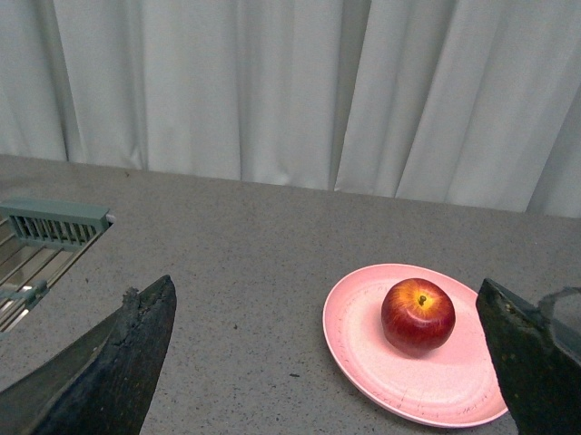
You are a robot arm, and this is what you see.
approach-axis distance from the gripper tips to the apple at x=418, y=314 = 21 cm
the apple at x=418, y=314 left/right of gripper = Right
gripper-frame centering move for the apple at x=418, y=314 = Right by 13 cm, then down by 21 cm
